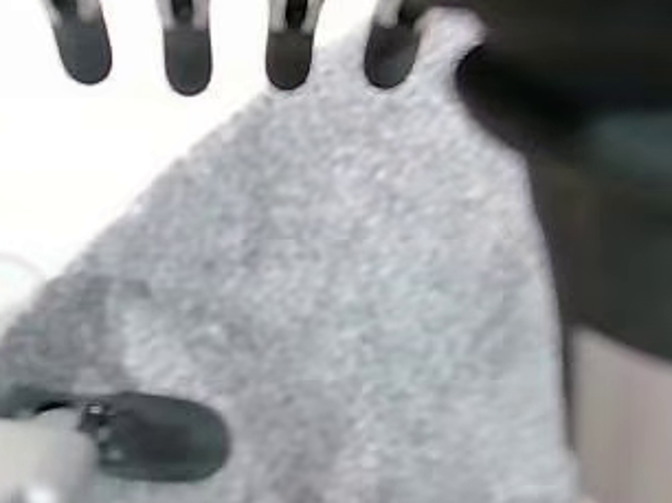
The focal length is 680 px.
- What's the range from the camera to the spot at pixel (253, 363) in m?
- Around 0.628 meters
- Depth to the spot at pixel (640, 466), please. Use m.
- Around 0.071 meters
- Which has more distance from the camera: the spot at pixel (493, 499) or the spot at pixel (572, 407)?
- The spot at pixel (493, 499)
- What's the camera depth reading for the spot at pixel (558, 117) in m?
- Around 0.060 meters
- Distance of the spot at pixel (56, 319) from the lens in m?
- Around 0.592 meters
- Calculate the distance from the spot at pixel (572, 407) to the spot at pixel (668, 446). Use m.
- Around 0.008 meters
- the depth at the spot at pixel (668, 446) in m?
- Around 0.068 meters
